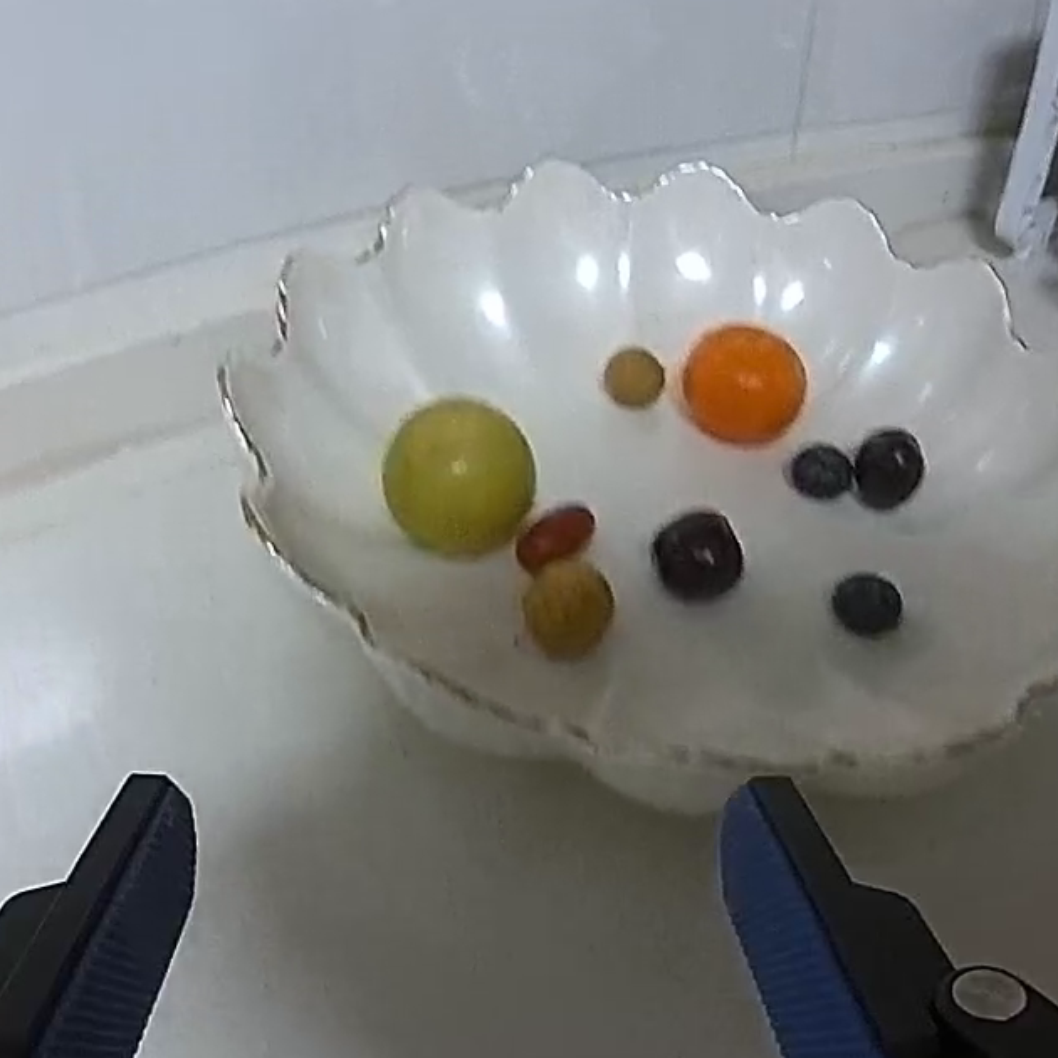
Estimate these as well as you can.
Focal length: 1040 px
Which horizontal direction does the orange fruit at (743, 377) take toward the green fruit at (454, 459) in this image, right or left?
left

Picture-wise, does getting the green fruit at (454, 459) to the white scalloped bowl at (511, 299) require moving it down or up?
up

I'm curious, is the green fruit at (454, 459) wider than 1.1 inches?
yes

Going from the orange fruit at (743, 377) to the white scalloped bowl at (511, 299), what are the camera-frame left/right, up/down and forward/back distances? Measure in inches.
left 3.1 inches; up 1.3 inches; forward 1.5 inches

